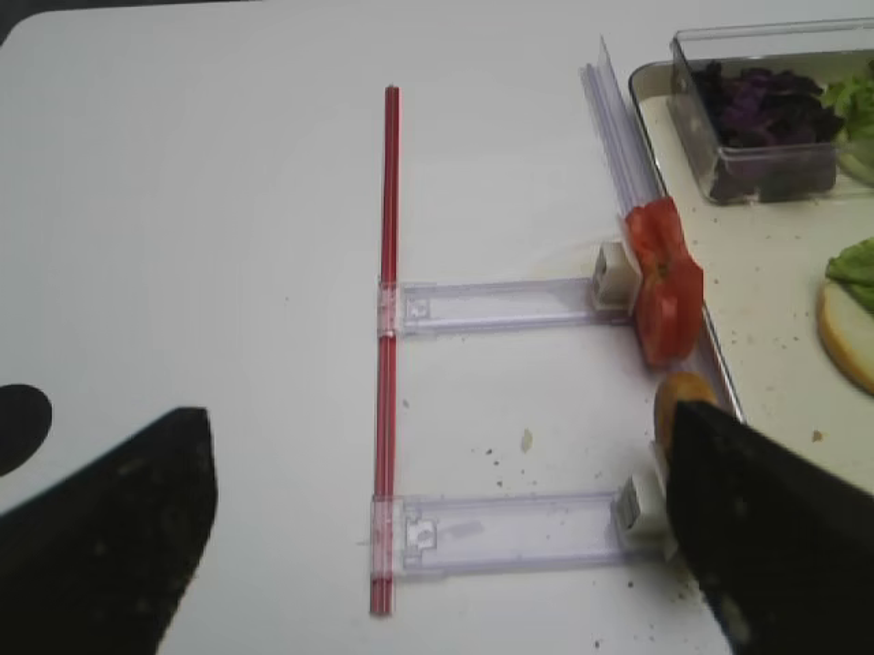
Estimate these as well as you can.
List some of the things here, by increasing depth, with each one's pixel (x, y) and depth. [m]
1. red tomato slice: [668, 310]; 0.351 m
2. red plastic strip: [385, 423]; 0.376 m
3. bread slice: [846, 329]; 0.379 m
4. clear plastic pusher rail: [406, 310]; 0.422 m
5. white cutting board: [764, 265]; 0.427 m
6. purple lettuce: [757, 108]; 0.477 m
7. clear plastic container: [830, 52]; 0.502 m

